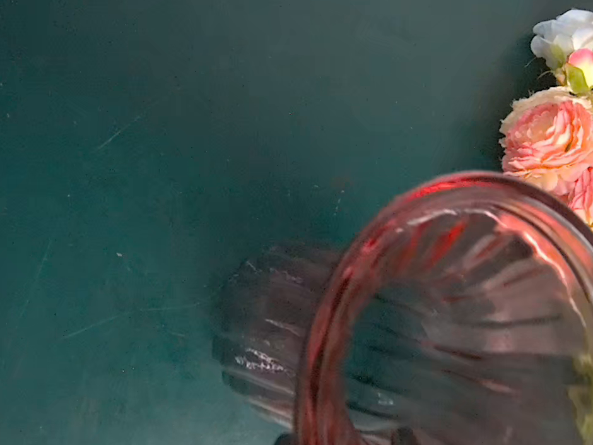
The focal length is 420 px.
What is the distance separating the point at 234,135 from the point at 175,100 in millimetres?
44

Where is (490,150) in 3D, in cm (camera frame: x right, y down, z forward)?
(17.6, -6.1, 36.5)

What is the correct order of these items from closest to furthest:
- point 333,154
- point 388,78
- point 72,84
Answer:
1. point 72,84
2. point 333,154
3. point 388,78

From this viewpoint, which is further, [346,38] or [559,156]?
[346,38]

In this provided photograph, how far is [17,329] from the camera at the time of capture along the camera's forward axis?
258 mm

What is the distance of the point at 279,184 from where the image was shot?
310 mm

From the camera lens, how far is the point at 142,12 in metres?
0.302

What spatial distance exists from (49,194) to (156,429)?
14.7cm

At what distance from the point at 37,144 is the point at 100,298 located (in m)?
0.094

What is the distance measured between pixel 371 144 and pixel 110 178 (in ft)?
0.612

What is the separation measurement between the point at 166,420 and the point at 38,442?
0.215 feet

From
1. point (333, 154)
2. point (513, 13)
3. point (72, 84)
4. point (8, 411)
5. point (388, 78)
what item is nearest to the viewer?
point (8, 411)

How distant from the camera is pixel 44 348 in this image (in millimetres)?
260

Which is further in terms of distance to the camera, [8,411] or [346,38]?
[346,38]

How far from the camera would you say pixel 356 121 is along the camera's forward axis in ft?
1.092

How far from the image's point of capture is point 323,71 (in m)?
0.332

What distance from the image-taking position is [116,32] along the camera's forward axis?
296 millimetres

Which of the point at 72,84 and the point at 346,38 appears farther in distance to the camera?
the point at 346,38

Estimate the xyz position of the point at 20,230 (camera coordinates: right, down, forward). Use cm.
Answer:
(-15.7, 0.4, 26.5)

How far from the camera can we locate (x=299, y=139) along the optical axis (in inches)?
12.54

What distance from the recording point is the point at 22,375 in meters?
0.255

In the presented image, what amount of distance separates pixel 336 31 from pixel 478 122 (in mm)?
146

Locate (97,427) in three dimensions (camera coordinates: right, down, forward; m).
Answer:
(-0.113, 0.111, 0.260)
